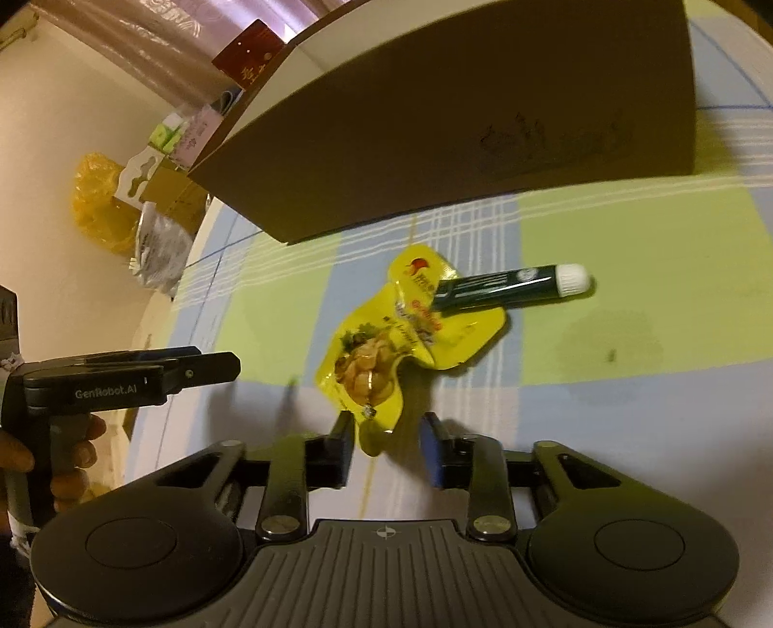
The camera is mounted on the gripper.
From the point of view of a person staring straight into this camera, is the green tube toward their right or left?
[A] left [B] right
A
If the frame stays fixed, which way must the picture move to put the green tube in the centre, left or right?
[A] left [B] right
A
